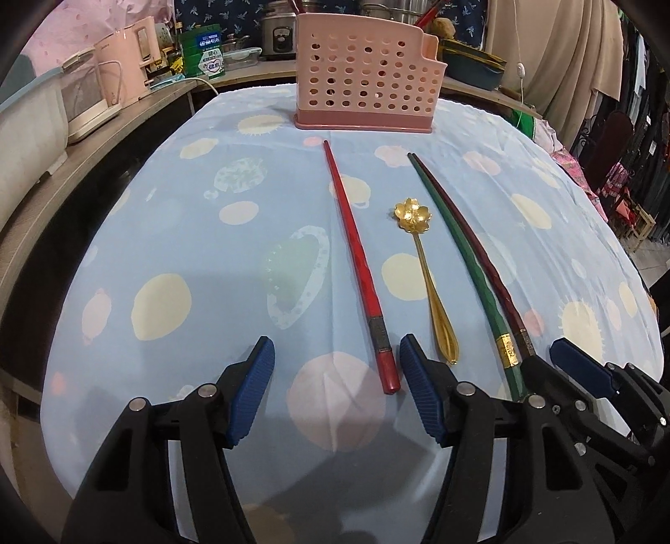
The surface at (316, 468) has a depth from the camera of 8.8 cm.
In this image, the depth of the green chopstick located at (506, 350) is roughly 11.8 cm.
Along the camera's viewing axis, the pink perforated utensil holder located at (364, 75) is 22.6 cm out.
